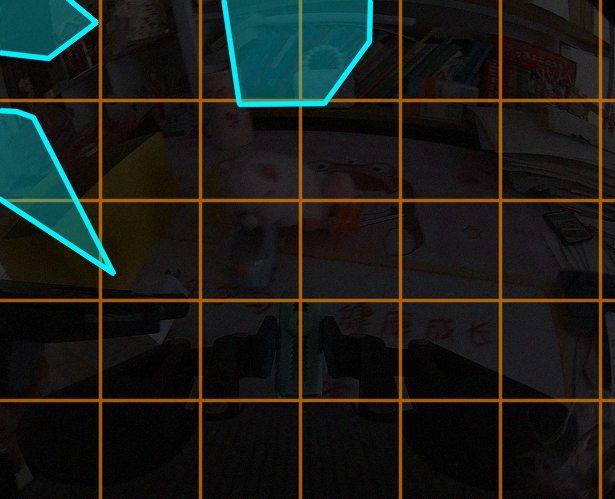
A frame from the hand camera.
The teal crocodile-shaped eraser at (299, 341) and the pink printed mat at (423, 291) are 15.9 centimeters apart.
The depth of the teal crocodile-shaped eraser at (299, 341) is 13.3 centimeters.
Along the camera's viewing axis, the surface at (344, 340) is 10.4 centimeters out.
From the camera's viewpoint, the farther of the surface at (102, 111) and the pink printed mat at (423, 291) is the surface at (102, 111).
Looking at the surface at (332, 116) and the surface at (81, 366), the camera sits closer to the surface at (81, 366).
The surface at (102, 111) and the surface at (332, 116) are 113.0 centimeters apart.
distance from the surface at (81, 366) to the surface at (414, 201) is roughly 43.4 centimeters
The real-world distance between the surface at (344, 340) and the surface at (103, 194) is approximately 27.2 centimeters.
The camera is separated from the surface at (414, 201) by 34.6 centimeters.
